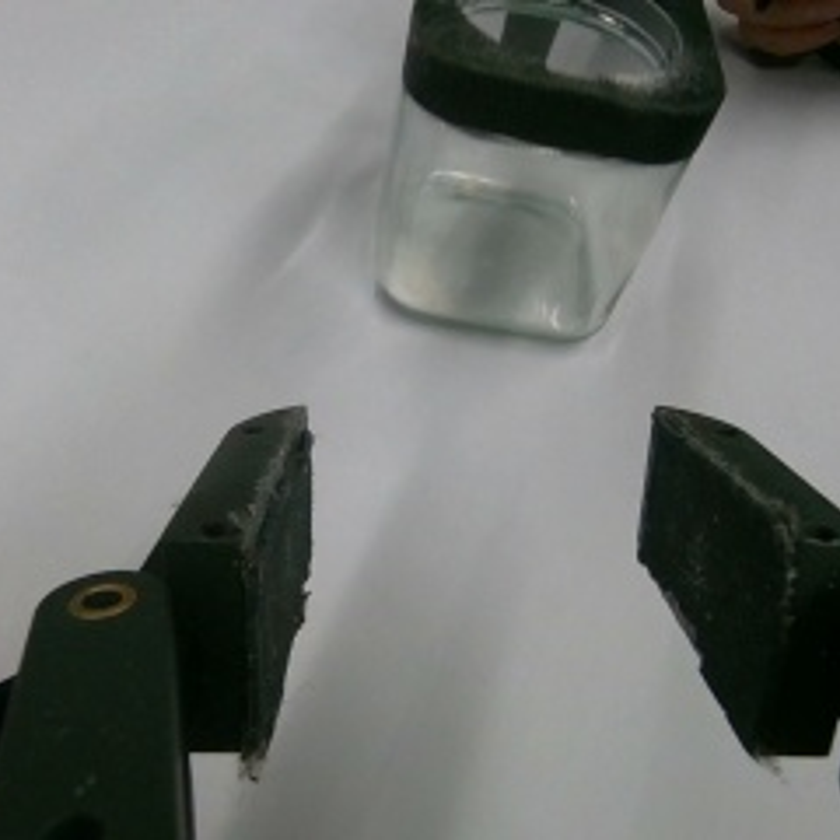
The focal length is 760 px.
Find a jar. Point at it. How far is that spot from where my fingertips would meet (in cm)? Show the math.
Where the fingertips would meet: at (482, 464), depth ≈ 11.2 cm
Jar: at (544, 180), depth ≈ 18.0 cm
Forward = object depth − fingertip depth = 18.0 − 11.2 = 6.8 cm
Right of the fingertips ≈ 2.1 cm
Down from the fingertips ≈ -6.3 cm
Total distance = √(forward² + right² + down²) = √(6.8² + 2.1² + (-6.3)²) = 9.5 cm
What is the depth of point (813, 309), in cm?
25.8
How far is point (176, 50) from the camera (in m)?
0.289
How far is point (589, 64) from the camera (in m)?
0.174
